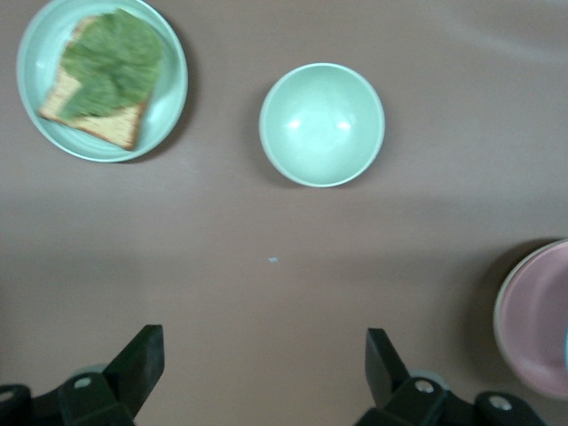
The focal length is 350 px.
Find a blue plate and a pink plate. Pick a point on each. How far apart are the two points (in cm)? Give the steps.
Blue plate: pixel (48, 31), depth: about 40.6 cm
Pink plate: pixel (531, 306), depth: about 43.0 cm
Difference across the image: about 67.9 cm
Depth difference = 43.0 - 40.6 = 2.4 cm
Straight-line distance = sqrt(difference across the image^2 + depth difference^2) = sqrt(67.9^2 + 2.4^2) = 67.9 cm
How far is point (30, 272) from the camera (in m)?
0.451
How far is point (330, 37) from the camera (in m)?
0.422
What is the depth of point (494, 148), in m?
0.432
